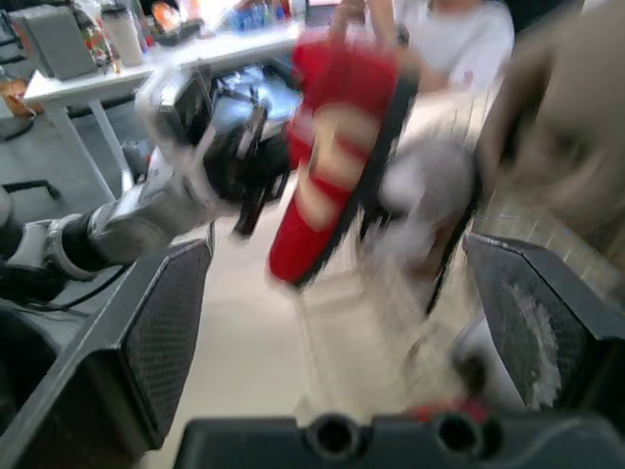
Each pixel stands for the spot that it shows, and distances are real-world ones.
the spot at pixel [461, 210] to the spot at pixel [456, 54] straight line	82.4 cm
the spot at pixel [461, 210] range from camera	22.4 cm
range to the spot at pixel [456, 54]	89.3 cm
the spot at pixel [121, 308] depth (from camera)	6.6 cm
